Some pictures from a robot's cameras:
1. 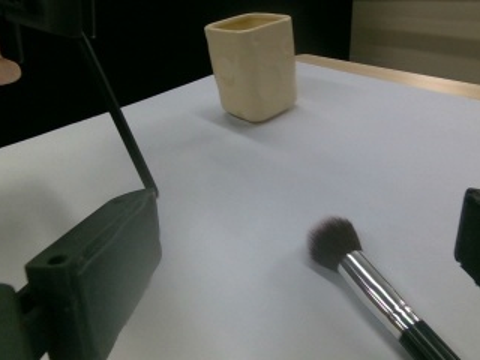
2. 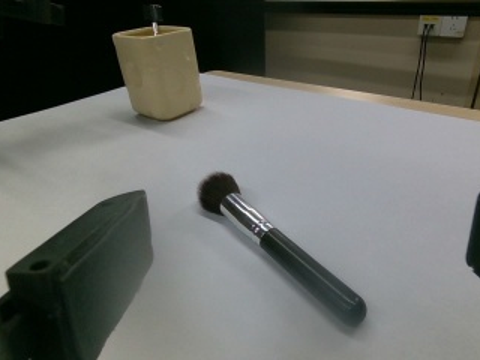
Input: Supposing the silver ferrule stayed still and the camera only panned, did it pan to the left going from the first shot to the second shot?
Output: no
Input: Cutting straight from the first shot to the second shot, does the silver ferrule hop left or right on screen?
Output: left
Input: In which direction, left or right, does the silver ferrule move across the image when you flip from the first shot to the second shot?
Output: left
